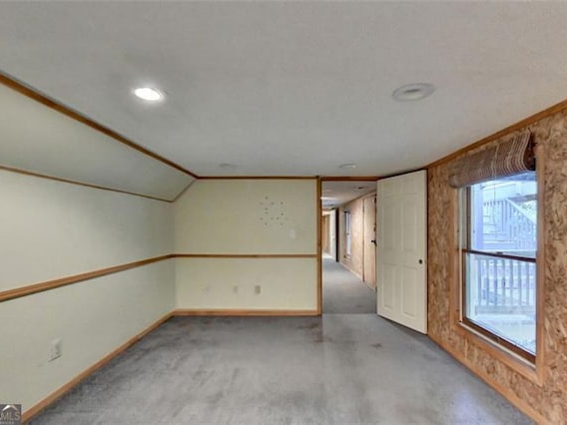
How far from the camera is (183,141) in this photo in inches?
92.6

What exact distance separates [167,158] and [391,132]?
2.20 meters

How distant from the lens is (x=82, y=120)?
6.01 ft

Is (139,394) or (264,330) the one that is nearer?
(139,394)

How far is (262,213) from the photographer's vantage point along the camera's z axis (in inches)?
164

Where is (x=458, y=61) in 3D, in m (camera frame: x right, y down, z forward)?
(0.76, -0.65, 1.22)

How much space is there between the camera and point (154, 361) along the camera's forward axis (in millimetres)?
2658

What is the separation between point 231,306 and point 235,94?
3.36 m

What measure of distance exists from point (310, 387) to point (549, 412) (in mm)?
1547

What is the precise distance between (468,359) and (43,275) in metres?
3.63

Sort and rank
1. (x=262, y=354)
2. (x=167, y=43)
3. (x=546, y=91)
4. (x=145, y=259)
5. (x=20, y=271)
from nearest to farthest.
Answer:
(x=167, y=43), (x=546, y=91), (x=20, y=271), (x=262, y=354), (x=145, y=259)

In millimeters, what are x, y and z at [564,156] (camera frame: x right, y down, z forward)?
(1701, -341, 1720)

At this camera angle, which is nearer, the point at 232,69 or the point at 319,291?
the point at 232,69

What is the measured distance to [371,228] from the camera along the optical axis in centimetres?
616

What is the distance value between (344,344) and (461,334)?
1.13 meters

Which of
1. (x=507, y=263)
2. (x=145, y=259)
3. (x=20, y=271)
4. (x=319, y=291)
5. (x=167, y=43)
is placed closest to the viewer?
(x=167, y=43)

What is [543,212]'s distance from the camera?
72.8 inches

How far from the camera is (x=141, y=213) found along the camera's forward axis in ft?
10.8

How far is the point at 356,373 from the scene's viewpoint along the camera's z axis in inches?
97.5

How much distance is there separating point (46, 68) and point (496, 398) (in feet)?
11.6

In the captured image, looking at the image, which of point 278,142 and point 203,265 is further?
point 203,265

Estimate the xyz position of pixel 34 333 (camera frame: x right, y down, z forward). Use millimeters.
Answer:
(-1750, 852, 1921)

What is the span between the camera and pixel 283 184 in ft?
13.7
